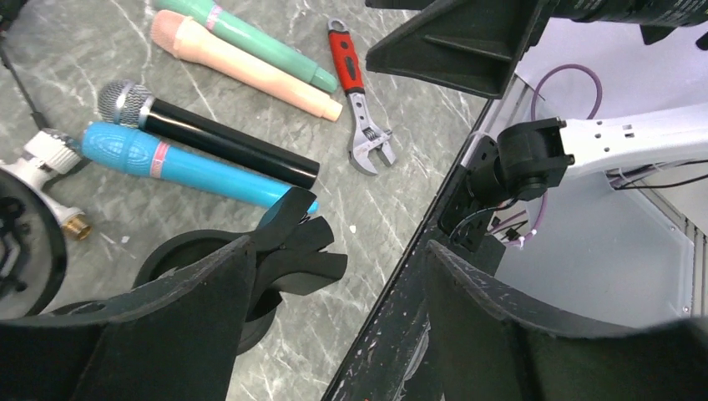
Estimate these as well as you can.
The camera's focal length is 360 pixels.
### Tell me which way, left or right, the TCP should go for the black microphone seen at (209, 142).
Left.

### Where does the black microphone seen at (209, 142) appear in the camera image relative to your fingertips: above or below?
Above.

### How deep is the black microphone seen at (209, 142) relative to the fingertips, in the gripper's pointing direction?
208 mm.

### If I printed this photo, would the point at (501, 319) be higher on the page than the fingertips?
No.

